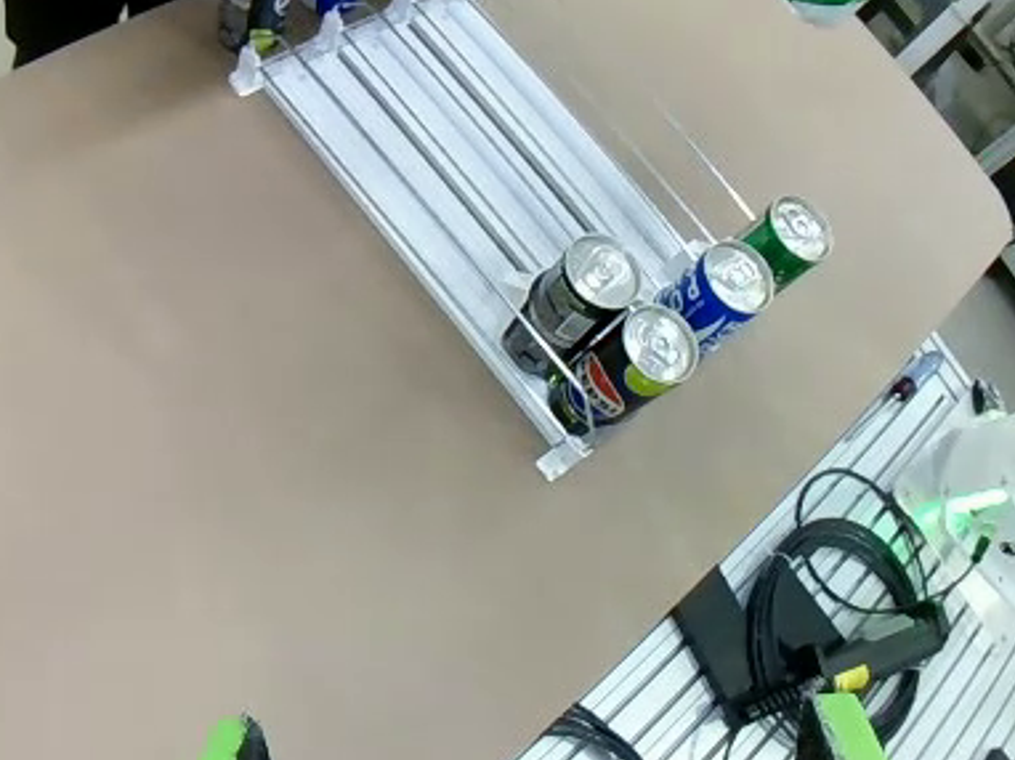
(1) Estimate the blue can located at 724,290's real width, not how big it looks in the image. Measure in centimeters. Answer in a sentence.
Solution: The blue can located at 724,290 measures 6.0 cm across.
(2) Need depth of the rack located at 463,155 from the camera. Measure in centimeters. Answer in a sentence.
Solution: The rack located at 463,155 sits 70.9 cm from the camera.
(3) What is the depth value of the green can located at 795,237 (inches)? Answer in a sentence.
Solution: The green can located at 795,237 lies at roughly 24.1 in from the camera.
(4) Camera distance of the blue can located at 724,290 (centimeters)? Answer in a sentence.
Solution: The z-distance from the camera to the blue can located at 724,290 is 57.7 cm.
